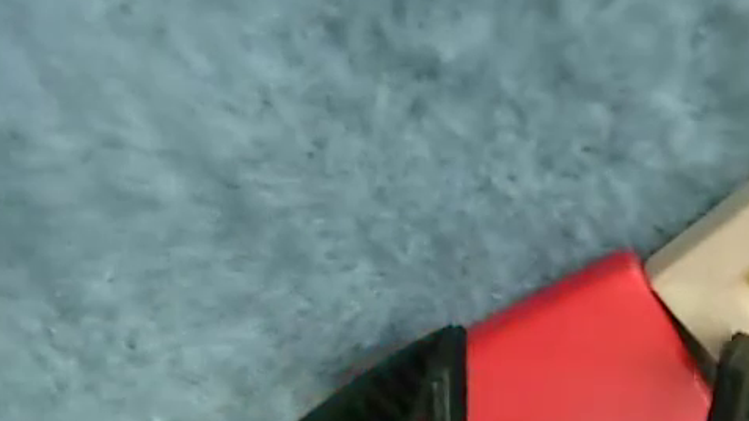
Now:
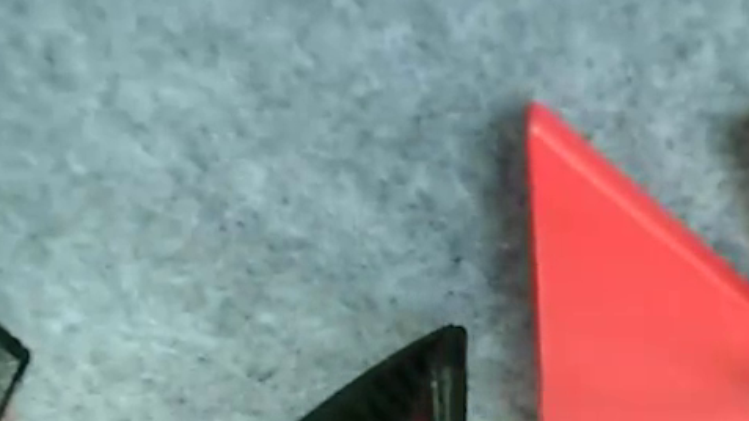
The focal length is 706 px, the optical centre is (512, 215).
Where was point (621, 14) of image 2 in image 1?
[514, 220]
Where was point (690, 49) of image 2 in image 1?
[572, 231]
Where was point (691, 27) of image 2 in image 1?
[566, 215]
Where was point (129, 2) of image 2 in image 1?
[177, 295]
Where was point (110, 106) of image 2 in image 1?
[174, 371]
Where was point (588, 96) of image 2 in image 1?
[510, 281]
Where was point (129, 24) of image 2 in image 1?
[179, 310]
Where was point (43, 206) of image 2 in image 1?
out of view
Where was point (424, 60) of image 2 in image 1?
[386, 284]
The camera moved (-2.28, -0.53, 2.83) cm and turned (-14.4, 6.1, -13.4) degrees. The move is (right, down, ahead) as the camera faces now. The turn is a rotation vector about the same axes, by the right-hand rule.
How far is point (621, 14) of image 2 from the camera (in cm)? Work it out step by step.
Match in image 1: (514, 220)
Lens distortion: small
Corrected for the turn = (514, 220) rotated by (14.4, -6.1, 13.4) degrees = (458, 31)
Shift in x = 458 − 621 = -163 px
Pixels from centre = 458 − 512 = -54 px
Depth = (focal length × move right − pixels from centre × move ahead) / shift = (706 × (-2.28) − (-54) × 2.83) / (-163) = (-1609.68 − (-152.82)) / (-163) = -1456.86 / (-163) = 8.9 cm
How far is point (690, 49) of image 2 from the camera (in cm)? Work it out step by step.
Match in image 1: (572, 231)
Lens distortion: small
Corrected for the turn = (572, 231) rotated by (14.4, -6.1, 13.4) degrees = (513, 57)
Shift in x = 513 − 690 = -177 px
Pixels from centre = 513 − 512 = 1 px
Depth = (focal length × move right − pixels from centre × move ahead) / shift = (706 × (-2.28) − 1 × 2.83) / (-177) = (-1609.68 − 2.83) / (-177) = -1612.51 / (-177) = 9.1 cm
